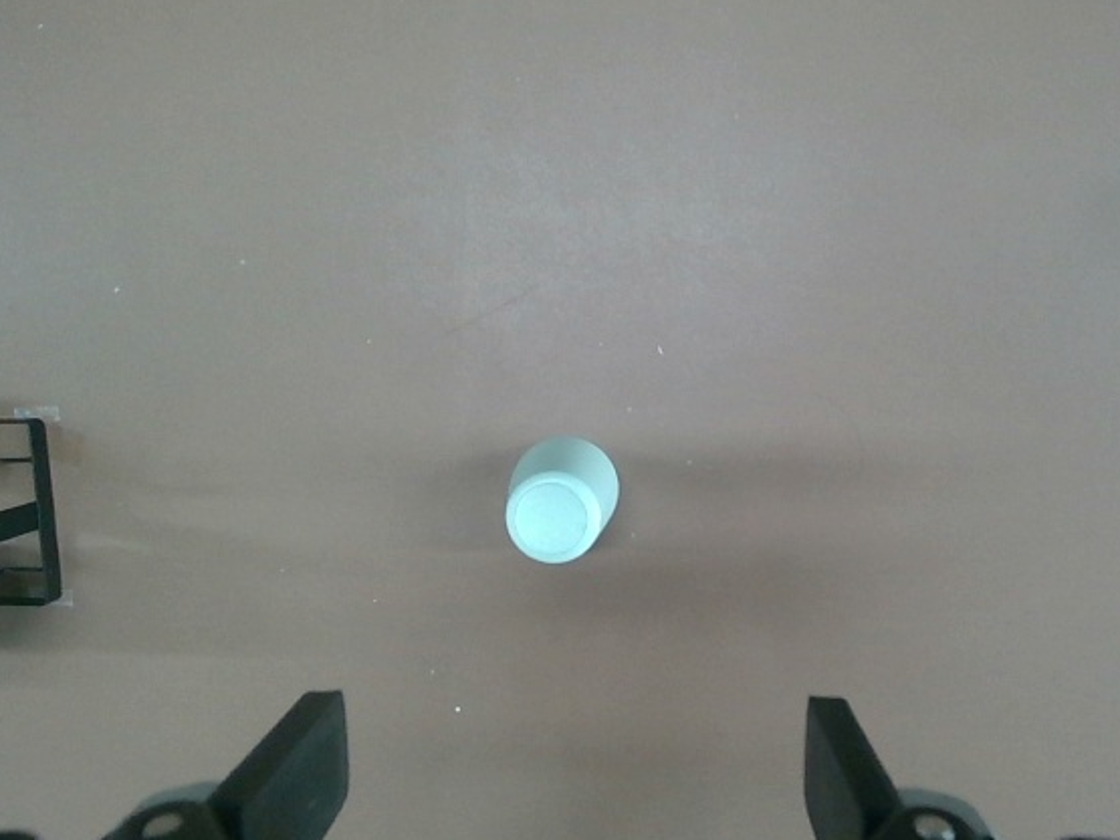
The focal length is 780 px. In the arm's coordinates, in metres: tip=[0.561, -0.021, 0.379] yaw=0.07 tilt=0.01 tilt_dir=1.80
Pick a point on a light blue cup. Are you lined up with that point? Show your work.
Light blue cup: pixel (562, 499)
Spot straight below the gripper: (616, 459)
Offset right in the image ≈ -0.030 m
Offset up in the image ≈ -0.011 m
Image right, in the arm's axes = (cos(yaw), sin(yaw)) = (cos(0.07), sin(0.07)) = (0.998, 0.070)
Image up, in the arm's axes = (-sin(yaw), cos(yaw)) = (-0.070, 0.998)
Move = offset right × image right + offset up × image up = -0.030 × (0.998, 0.070) + (-0.011) × (-0.070, 0.998) = (-0.029, -0.013) m
Target = tip + move = (0.561, -0.021) + (-0.029, -0.013) = (0.532, -0.034) m
Length of the move = √((-0.029)² + (-0.013)²) = 0.032 m
Lined up (within 0.02 m)? 0.032 ≥ 0.02, so no
